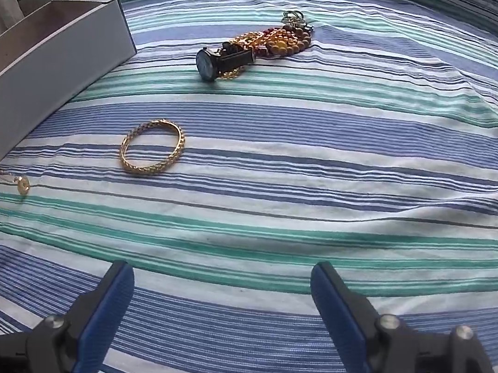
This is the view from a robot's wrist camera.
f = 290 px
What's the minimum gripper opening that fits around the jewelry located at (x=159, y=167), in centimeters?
roughly 6.9 centimeters
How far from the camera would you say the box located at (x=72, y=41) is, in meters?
roughly 0.308 meters
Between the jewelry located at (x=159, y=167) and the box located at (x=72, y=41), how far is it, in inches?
roughly 9.1 inches
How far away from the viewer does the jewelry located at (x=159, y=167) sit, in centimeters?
roughly 26.0 centimeters
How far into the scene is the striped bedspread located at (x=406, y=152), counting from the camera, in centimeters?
roughly 23.4 centimeters
